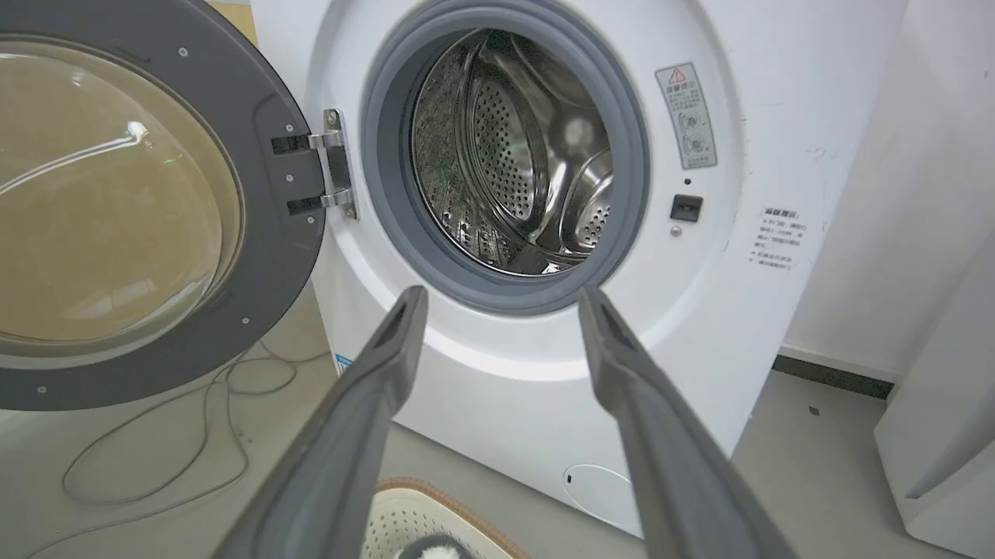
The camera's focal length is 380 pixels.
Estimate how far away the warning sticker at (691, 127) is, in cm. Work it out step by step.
Physical size ≈ 7.9 cm
Edge pixels: (674, 66), (703, 166)
Size in pixels = sqrt((703 - 674)^2 + (166 - 66)^2) = 104 px
Distance from the camera = focal length * physical size / size in pixels = 380 * 7.9 / 104 = 28.9 cm
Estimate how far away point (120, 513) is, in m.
0.554
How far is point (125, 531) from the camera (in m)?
0.531
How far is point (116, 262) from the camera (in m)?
0.334
